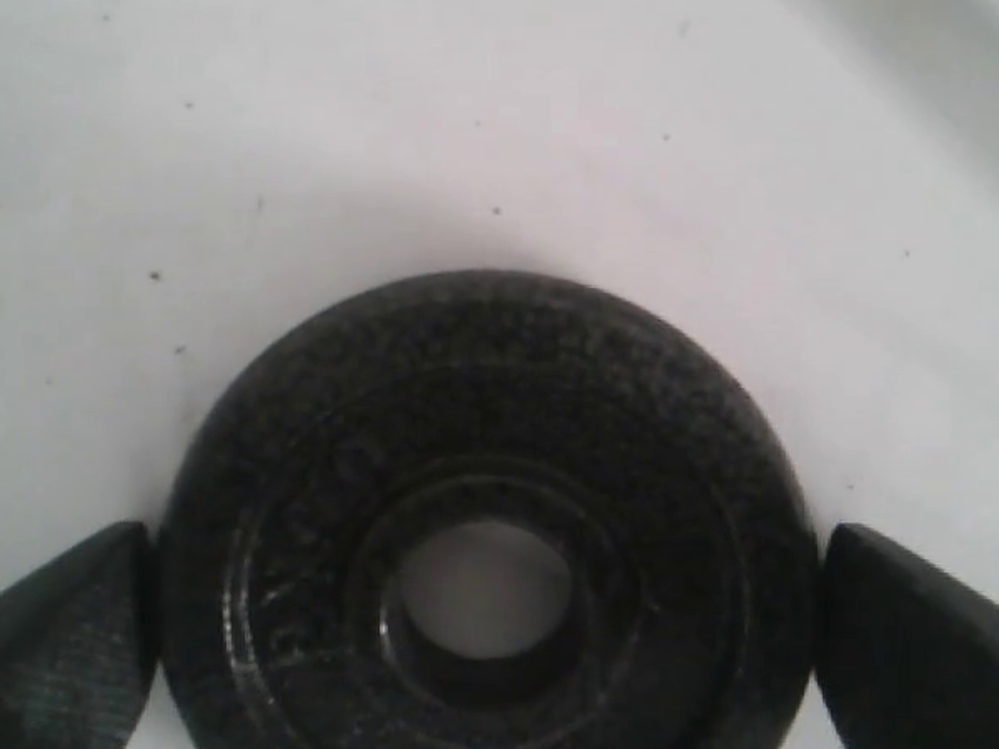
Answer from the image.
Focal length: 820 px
[INFO] Image up/down needed from the tool axis for the black plate at x=483, y=418: Up.
[INFO] lateral gap from the jaws to the black plate at x=483, y=418: Left by 0.1 centimetres.
[INFO] depth of the black plate at x=483, y=418: 10.2 centimetres.
